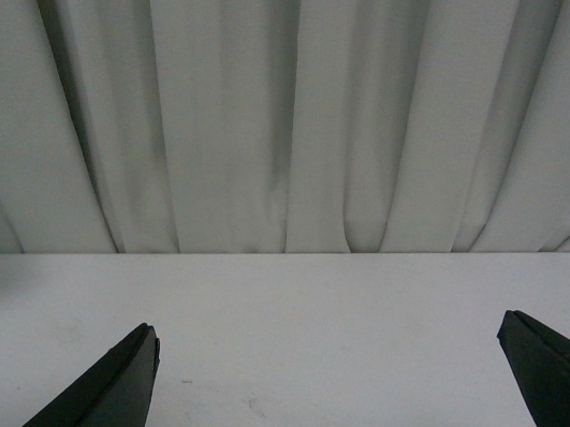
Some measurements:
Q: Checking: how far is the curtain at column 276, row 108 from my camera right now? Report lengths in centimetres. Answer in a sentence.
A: It's 48 cm away.
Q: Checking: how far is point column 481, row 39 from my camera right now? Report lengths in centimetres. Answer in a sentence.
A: It's 42 cm away.
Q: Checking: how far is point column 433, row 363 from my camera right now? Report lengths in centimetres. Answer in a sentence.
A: It's 43 cm away.
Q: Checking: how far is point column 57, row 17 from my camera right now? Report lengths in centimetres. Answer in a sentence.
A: It's 44 cm away.
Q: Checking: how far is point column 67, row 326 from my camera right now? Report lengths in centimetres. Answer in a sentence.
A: It's 47 cm away.
